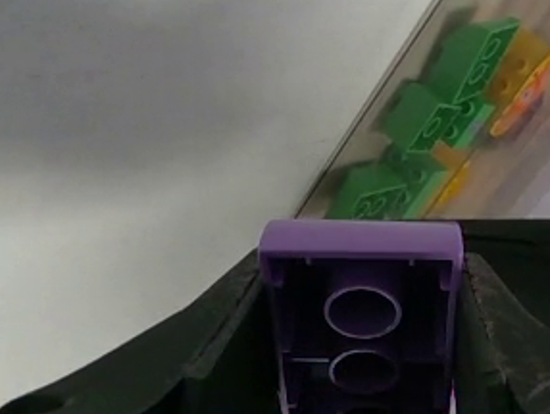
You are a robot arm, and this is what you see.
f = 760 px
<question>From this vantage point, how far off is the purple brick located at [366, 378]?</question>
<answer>about 14.1 cm</answer>
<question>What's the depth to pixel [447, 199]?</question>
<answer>about 49.2 cm</answer>
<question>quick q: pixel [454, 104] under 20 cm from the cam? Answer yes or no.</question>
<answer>no</answer>
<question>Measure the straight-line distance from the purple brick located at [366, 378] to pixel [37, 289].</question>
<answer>about 19.3 cm</answer>
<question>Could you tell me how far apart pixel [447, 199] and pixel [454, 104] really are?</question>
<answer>about 11.3 cm</answer>
